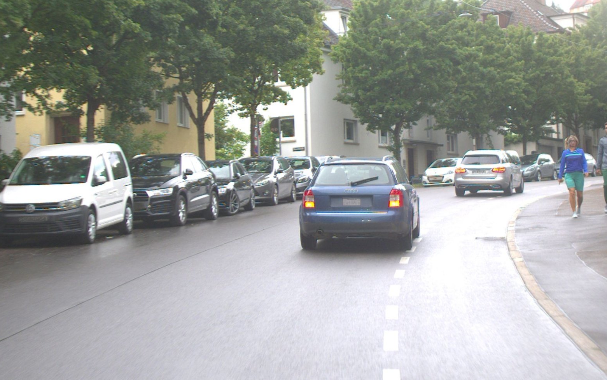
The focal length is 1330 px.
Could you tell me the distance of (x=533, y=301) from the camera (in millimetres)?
13990

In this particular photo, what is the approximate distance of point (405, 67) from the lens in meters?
63.3

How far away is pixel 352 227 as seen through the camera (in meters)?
19.4

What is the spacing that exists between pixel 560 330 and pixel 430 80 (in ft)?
174

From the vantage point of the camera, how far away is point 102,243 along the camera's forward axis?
22973 mm

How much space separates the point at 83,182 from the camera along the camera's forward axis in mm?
23684

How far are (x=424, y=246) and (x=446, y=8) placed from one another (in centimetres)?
4468

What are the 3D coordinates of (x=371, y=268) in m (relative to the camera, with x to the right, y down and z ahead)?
(0.90, 1.02, 17.56)

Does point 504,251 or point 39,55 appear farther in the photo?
point 39,55

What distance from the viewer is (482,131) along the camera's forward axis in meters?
75.2

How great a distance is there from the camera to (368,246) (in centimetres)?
2116

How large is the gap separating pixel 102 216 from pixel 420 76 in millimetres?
40827

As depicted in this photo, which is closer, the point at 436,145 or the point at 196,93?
the point at 196,93

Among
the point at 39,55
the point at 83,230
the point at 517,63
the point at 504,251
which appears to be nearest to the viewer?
the point at 504,251

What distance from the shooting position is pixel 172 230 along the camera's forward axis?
26215 mm

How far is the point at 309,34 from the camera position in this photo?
43.7 metres

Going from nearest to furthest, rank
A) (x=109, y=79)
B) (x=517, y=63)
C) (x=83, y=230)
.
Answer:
(x=83, y=230)
(x=109, y=79)
(x=517, y=63)

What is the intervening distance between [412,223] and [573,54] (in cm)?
6116

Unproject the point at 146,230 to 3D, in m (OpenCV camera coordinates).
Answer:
(-3.10, 0.79, 26.25)

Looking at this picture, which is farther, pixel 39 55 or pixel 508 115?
pixel 508 115

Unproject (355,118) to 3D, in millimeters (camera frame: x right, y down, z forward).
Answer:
(2681, -3672, 68826)

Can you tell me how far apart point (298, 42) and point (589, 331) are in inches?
1197

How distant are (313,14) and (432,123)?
3532 cm
